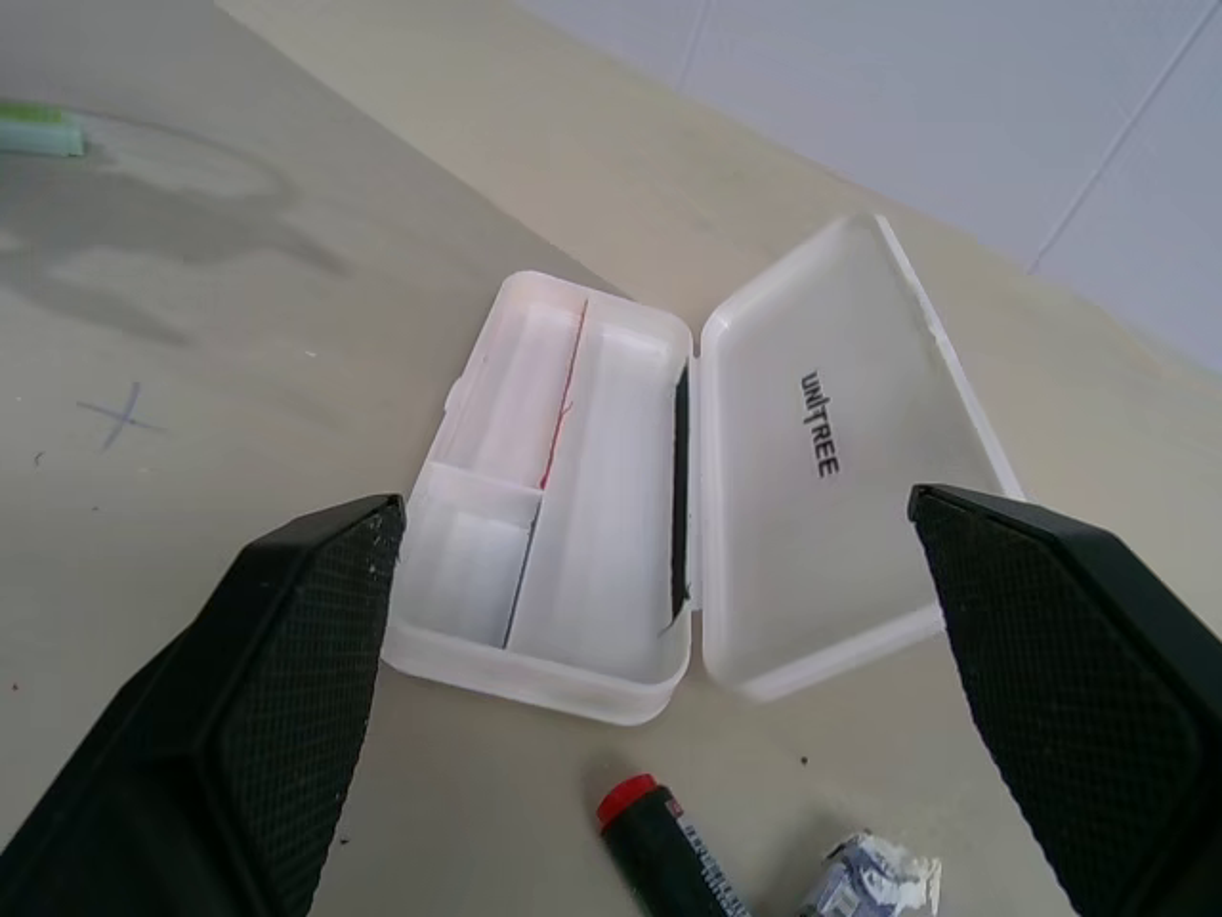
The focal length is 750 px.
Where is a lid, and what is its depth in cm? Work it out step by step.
Position in the image: (837, 402)
Endpoints: (701, 516), (969, 387)
Size in pixels = √((969 - 701)² + (516 - 387)²) = 297 px
Actual size ≈ 9.5 cm
Depth = focal length · actual size / size in pixels = 750 · 9.5 / 297 = 24.0 cm
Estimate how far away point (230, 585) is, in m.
0.069
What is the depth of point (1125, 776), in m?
0.062
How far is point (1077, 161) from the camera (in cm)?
54.0
